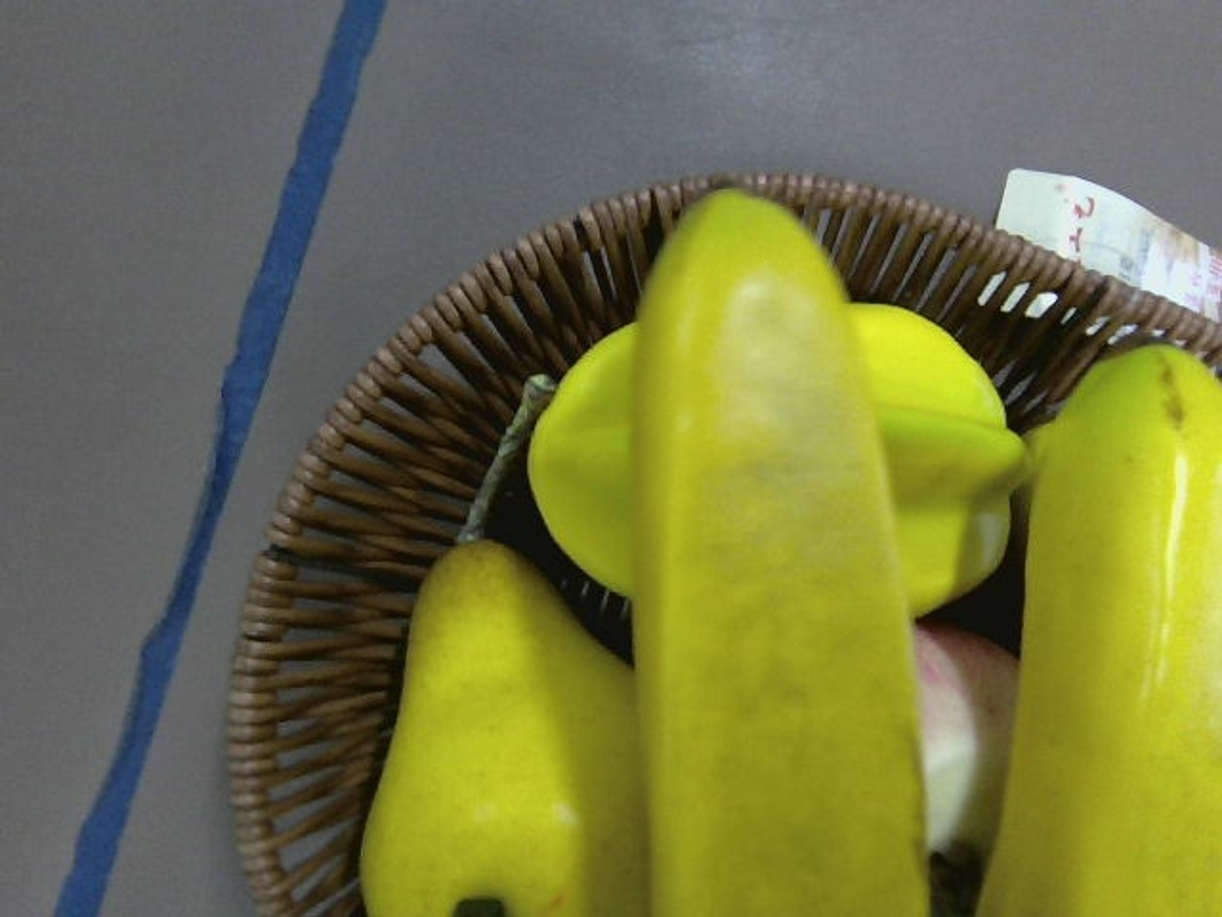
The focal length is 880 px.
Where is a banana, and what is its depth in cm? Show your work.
Pixel: (770, 619)
Edges: (635, 565), (896, 548)
Apparent size = √((896 − 635)² + (565 − 548)²) = 262 px
Actual size ≈ 3.9 cm
Depth = focal length × actual size ÷ apparent size = 880 × 3.9 ÷ 262 = 13.1 cm
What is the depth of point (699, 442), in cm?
12.9
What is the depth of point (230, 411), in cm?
21.8
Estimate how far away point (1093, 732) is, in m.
0.135
